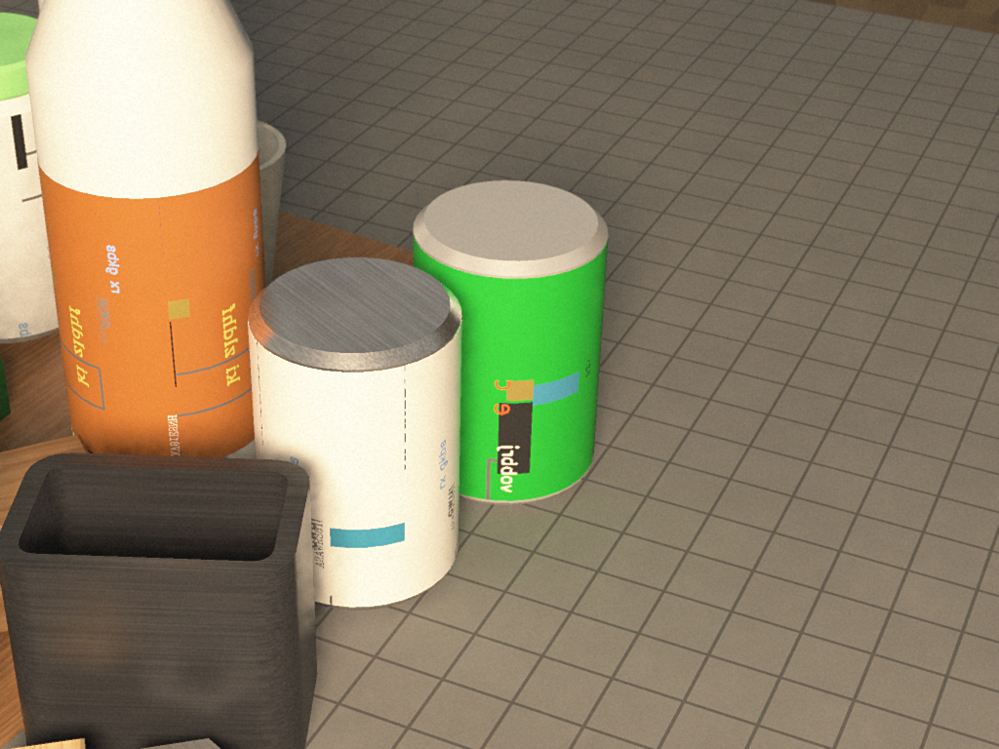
I need the actual distance from the can at (521, 332) to the bin at (161, 616), not the on-screen one. Roughly is fine.
Answer:
7 in
Tell me how far it is between the point at (165, 217) and the point at (947, 21). Roughly is fine.
Answer:
116 in
Out of the bin at (161, 616) and the can at (521, 332), which one is the farther away?
Answer:
The can
how far the point at (64, 429) from the point at (303, 609)
Roughly is fine.
Answer:
8 in
Tell me how far into the scene the point at (64, 429) sits, measured from the camera. Roughly is fine.
Answer:
29 in
Say the depth of the point at (27, 676). Roughly is fine.
Answer:
22 in
Which of these is closer to the viewer: the point at (99, 346) or the point at (947, 21)?
Answer:
The point at (99, 346)
Could you tell me how far apart the point at (99, 346) and the point at (27, 676) really are? Roughly is fine.
Answer:
5 in
